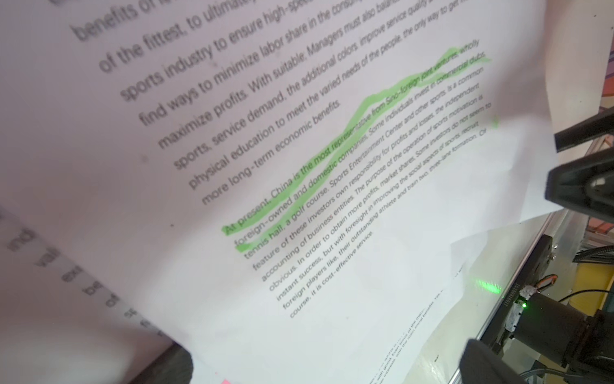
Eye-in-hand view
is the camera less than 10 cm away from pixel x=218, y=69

Yes.

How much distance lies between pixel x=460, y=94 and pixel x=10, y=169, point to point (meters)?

0.175 m.

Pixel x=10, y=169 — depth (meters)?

0.063 m.

